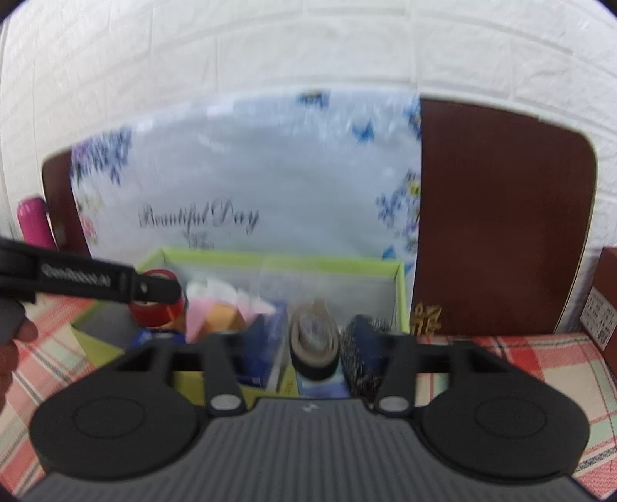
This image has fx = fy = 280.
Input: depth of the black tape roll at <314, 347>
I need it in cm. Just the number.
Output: 12.5
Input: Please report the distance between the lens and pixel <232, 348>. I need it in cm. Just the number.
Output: 8.5
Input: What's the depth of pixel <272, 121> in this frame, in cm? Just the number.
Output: 24.3
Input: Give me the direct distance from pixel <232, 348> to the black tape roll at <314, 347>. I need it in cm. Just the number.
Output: 5.0
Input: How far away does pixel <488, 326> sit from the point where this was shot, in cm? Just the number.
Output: 27.3
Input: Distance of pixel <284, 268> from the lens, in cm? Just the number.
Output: 28.4
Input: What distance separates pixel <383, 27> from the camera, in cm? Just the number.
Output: 20.3
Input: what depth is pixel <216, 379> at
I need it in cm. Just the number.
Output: 6.6
